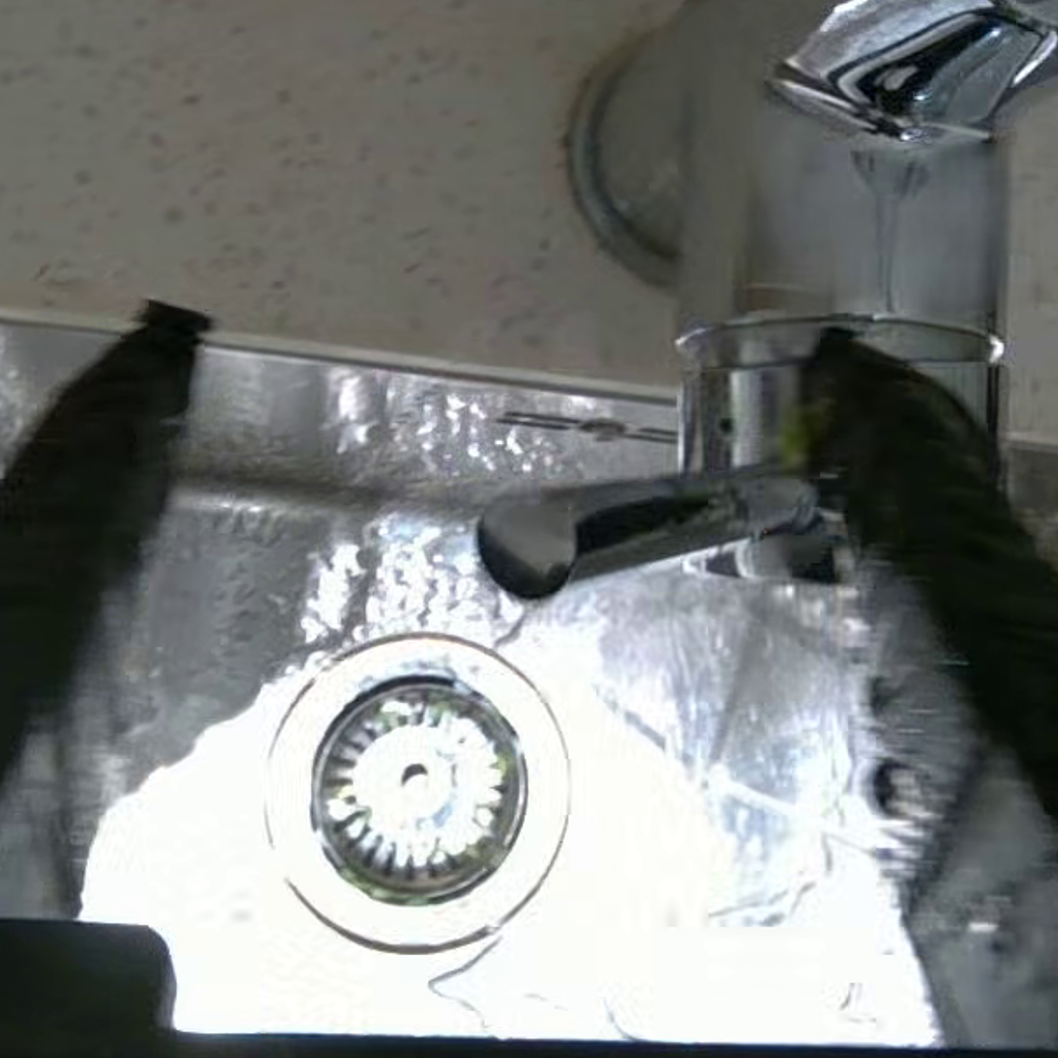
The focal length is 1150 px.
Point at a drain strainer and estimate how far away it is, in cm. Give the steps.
Pixel: (415, 793)
Edges: (402, 949), (433, 636)
Span in pixels = √((433 − 402)² + (949 − 636)²) = 315 px
True span ≈ 11.7 cm
Distance from the camera = focal length × true span / span in pixels = 1150 × 11.7 / 315 = 42.7 cm
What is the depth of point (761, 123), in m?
0.163
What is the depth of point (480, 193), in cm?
23.0
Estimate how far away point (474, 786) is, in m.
0.432
